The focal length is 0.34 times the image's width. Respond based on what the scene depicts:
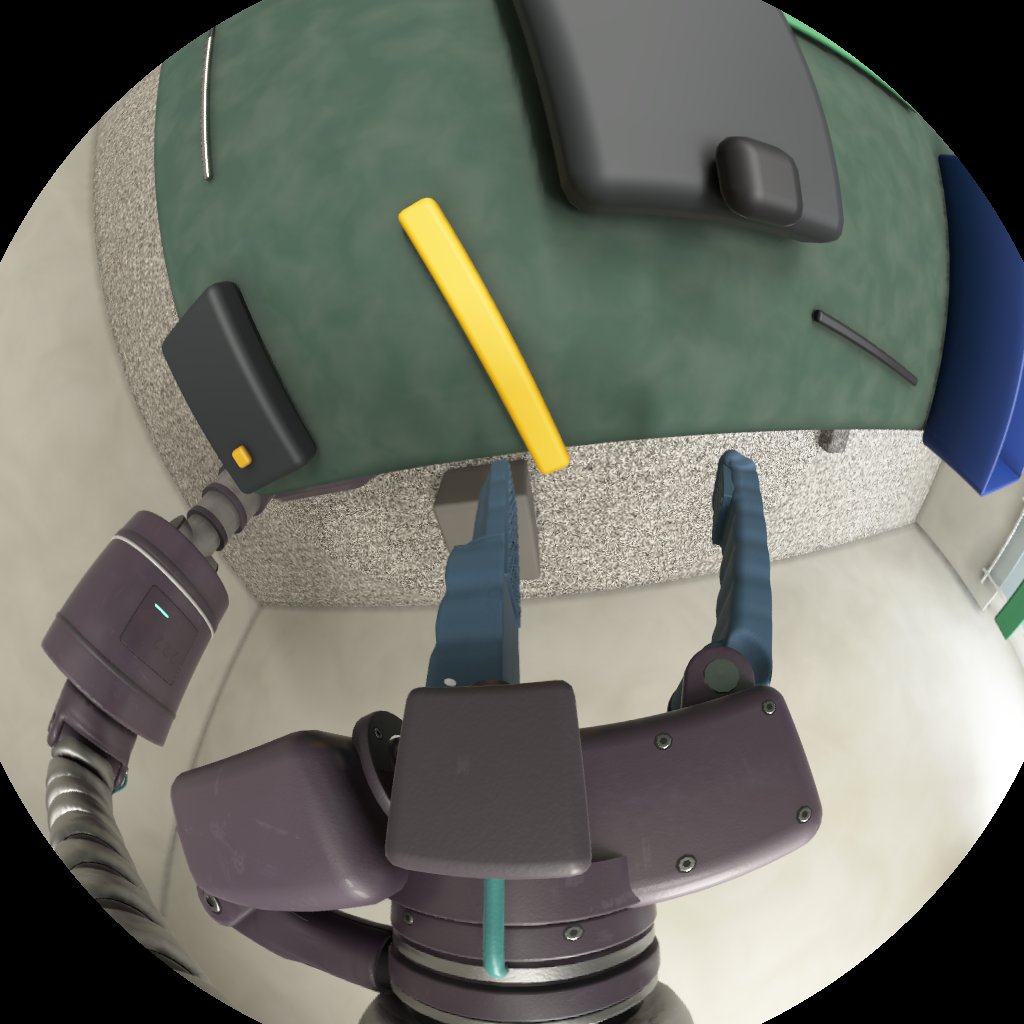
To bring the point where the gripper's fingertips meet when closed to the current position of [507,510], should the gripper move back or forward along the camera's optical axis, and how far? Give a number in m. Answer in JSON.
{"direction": "back", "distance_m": 0.050}

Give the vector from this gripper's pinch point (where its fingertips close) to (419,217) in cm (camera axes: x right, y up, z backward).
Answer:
(-5.7, 16.2, 5.5)

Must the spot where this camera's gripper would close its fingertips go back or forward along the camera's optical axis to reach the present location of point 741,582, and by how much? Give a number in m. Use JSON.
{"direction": "back", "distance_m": 0.106}

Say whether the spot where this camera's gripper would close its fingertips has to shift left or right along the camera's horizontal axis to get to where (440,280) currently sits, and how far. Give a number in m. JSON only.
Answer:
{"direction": "left", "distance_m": 0.045}

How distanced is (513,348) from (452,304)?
0.161 feet

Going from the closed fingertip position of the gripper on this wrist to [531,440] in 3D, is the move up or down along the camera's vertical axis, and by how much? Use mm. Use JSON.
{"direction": "up", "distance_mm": 36}

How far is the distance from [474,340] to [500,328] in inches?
0.73

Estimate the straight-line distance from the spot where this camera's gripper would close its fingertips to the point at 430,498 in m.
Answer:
1.052

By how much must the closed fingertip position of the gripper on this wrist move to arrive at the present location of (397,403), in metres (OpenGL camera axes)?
(-0.089, 0.067, -0.042)

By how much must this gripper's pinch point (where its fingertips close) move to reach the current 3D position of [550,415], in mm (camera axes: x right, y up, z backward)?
(27, 54, -38)

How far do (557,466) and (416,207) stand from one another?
209 millimetres

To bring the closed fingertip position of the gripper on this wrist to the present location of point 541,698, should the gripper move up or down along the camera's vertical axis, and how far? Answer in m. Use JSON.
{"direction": "down", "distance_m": 0.048}

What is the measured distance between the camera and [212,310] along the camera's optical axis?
15.4 centimetres

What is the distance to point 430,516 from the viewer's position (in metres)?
1.263

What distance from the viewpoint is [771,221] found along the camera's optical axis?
0.092 meters

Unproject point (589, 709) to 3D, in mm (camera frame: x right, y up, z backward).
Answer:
(281, -716, -1083)

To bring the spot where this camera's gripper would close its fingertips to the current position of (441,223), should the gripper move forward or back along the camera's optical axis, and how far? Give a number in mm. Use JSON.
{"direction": "back", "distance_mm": 51}

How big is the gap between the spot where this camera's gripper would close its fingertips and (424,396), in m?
0.105

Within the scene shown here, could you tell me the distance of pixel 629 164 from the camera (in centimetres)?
9.9

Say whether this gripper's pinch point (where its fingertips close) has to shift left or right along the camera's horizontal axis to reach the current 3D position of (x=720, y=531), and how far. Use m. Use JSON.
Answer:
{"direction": "right", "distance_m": 0.103}
